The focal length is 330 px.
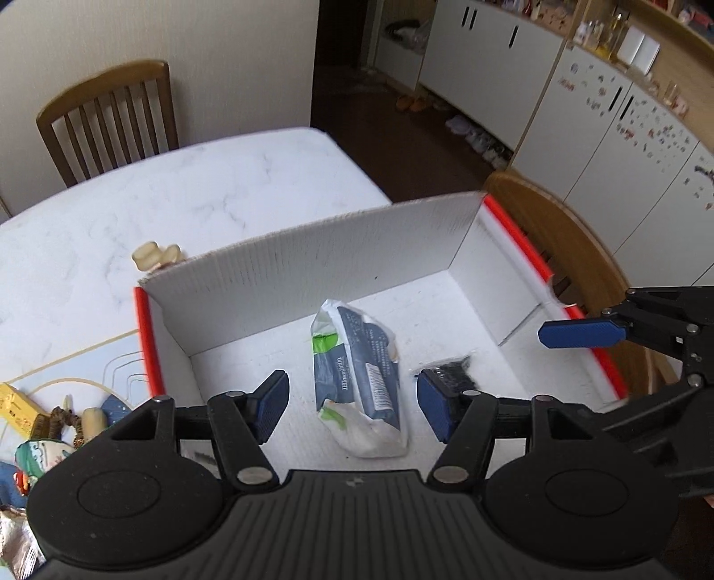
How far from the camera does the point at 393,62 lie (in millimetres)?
2243

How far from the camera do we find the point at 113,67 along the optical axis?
25.04 inches

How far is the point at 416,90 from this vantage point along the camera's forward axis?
2194 millimetres

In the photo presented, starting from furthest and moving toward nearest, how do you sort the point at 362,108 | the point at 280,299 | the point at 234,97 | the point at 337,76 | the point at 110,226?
1. the point at 337,76
2. the point at 362,108
3. the point at 234,97
4. the point at 110,226
5. the point at 280,299

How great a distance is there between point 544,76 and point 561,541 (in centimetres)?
199.0

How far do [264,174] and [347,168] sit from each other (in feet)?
0.370

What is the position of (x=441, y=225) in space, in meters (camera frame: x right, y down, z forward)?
(0.076, -0.062, 0.279)

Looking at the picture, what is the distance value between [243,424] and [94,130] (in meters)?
1.173

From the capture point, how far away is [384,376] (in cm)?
23.3

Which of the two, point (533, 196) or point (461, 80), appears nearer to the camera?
point (533, 196)

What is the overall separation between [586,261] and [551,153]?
1493 mm

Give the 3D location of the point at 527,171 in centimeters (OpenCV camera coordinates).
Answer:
(102.1, -73.5, 167.3)

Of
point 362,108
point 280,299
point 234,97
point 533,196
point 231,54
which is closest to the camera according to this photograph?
point 280,299

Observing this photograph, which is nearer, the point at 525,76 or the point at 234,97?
the point at 234,97

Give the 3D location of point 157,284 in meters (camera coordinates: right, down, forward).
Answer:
(-0.123, -0.008, 0.184)

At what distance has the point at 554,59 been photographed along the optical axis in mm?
1159

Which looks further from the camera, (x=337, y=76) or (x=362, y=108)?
(x=337, y=76)

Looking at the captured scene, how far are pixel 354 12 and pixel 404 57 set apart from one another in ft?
2.150

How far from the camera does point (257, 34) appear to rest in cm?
81.7

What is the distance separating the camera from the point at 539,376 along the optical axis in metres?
0.262

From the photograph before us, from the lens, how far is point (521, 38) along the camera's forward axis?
1247mm

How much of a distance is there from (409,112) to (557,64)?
3.918ft

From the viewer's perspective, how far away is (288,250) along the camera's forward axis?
224 millimetres
